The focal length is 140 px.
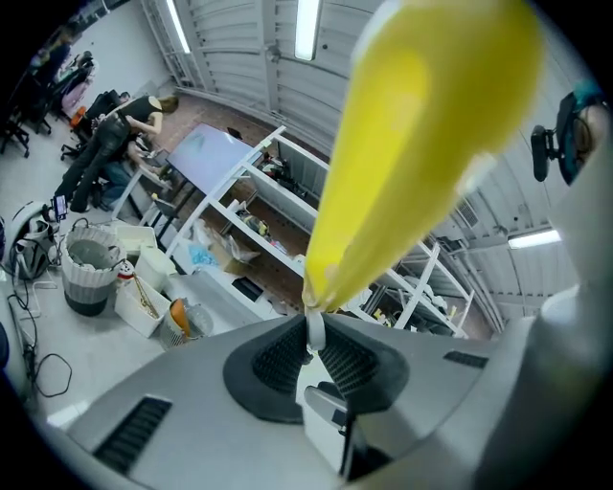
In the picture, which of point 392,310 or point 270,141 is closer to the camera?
point 270,141

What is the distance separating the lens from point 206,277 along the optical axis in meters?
1.497

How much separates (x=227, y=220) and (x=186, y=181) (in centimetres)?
78.2

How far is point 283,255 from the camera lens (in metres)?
1.070

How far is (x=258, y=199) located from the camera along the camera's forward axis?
176.2cm

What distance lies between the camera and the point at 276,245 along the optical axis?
1.177m

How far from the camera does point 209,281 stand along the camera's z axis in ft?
4.869

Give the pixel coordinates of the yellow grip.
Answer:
(421,144)

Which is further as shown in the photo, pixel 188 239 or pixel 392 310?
pixel 392 310

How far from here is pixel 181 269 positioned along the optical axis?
145.7 centimetres

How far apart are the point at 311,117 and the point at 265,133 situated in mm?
788

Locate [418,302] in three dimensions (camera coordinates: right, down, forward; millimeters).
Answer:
(1118, 609, 1216)

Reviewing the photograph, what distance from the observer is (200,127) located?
54.06 inches

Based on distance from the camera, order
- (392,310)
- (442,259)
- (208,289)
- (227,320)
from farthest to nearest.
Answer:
(442,259)
(392,310)
(208,289)
(227,320)

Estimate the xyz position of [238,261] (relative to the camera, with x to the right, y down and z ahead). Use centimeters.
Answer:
(-62.2, 16.1, 119.7)

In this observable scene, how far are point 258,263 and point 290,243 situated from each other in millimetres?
460

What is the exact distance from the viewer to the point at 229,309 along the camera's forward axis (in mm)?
1360

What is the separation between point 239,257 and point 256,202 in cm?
92.2
